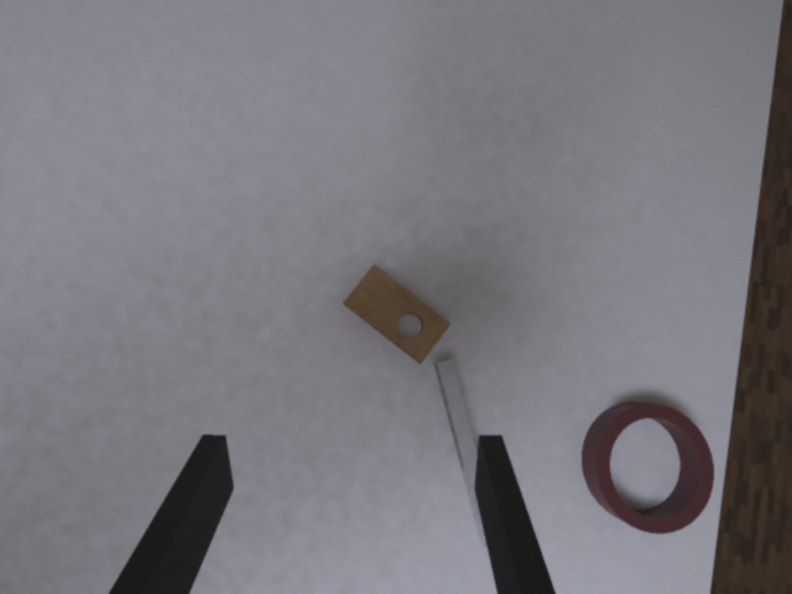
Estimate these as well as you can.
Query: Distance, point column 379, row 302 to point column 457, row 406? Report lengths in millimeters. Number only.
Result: 103
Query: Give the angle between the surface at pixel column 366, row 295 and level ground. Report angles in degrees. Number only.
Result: 0
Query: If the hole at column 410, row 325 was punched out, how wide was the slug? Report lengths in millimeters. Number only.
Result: 21
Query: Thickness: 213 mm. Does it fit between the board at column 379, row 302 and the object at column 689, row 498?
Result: nope
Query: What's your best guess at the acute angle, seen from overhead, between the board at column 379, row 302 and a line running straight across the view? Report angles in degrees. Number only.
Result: 38
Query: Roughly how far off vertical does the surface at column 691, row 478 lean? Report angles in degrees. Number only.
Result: 0
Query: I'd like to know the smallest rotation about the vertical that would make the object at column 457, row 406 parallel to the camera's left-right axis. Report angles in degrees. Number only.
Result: 76
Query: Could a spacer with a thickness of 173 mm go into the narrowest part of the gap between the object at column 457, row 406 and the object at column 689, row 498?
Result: nope
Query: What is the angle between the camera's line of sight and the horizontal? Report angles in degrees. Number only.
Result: 79
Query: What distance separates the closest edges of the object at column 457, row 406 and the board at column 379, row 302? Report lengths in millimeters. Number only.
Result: 9
